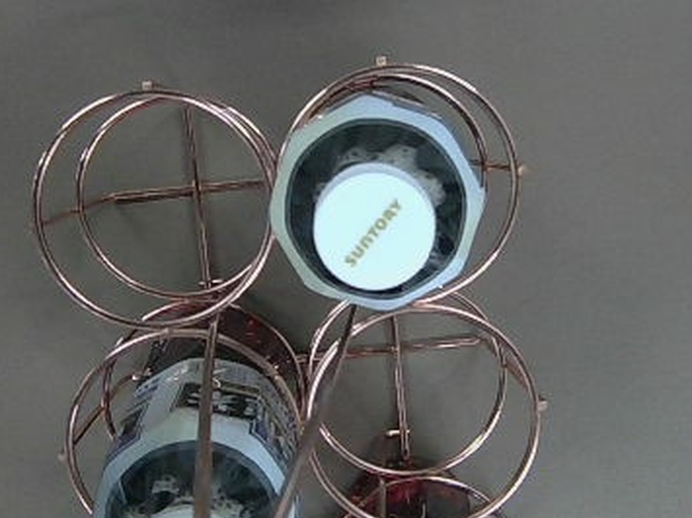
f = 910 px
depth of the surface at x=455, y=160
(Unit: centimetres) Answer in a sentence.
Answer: Relative to the camera, the surface at x=455, y=160 sits at a depth of 24.9 cm.
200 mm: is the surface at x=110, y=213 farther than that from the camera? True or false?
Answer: true
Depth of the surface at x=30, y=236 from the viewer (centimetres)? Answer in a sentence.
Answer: The camera sees the surface at x=30, y=236 at a depth of 43.4 cm.
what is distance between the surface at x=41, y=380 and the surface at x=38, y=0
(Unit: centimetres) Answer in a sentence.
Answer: Between the surface at x=41, y=380 and the surface at x=38, y=0, the distance is 18.2 cm.
